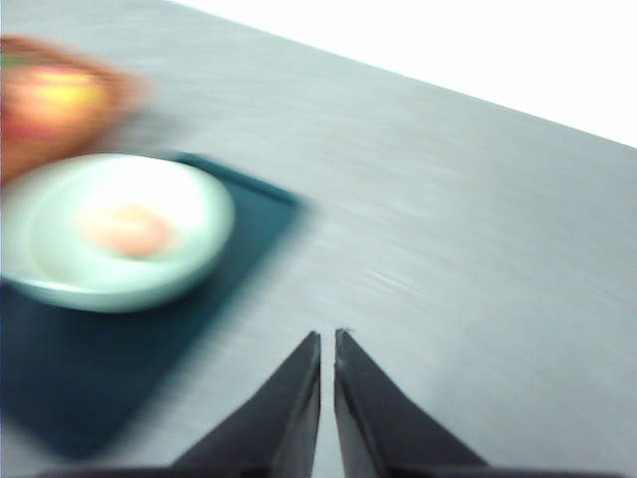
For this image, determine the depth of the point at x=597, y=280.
The camera is 41.0 centimetres from the point at x=597, y=280.

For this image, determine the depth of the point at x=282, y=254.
The camera is 38.4 centimetres from the point at x=282, y=254.

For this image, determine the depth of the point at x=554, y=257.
The camera is 42.5 centimetres from the point at x=554, y=257.

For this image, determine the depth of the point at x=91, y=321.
The camera is 31.6 centimetres from the point at x=91, y=321.

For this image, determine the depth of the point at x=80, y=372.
The camera is 28.8 centimetres from the point at x=80, y=372.

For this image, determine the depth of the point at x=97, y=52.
The camera is 59.0 centimetres from the point at x=97, y=52.

